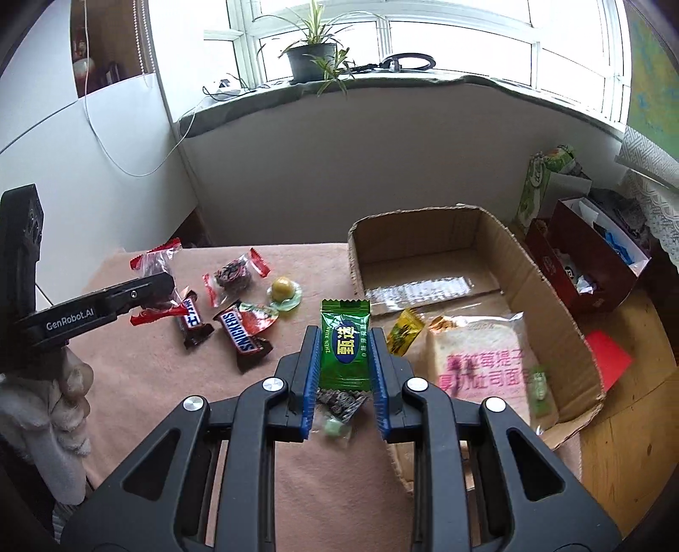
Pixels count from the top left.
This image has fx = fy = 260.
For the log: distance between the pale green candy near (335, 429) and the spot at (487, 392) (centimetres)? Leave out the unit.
11.9
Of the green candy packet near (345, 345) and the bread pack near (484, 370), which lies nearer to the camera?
green candy packet
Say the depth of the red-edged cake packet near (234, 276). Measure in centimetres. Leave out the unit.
29.7
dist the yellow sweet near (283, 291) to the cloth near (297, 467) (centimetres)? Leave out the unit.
18.5
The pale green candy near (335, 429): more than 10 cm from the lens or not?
Yep.
